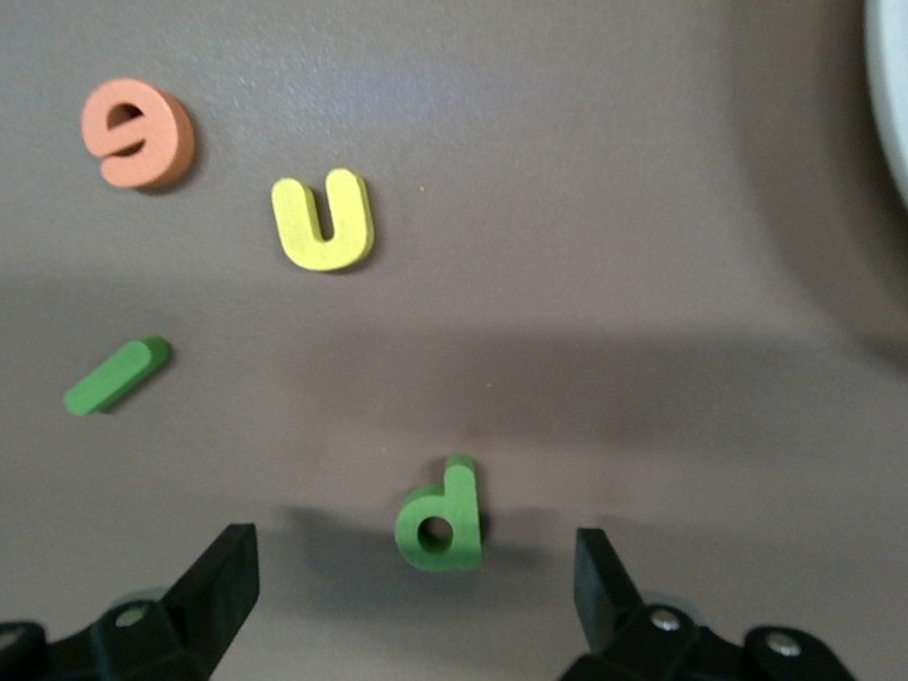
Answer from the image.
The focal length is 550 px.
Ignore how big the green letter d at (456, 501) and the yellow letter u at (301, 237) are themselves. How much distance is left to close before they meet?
5.9 cm
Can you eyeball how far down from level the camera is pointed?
78°
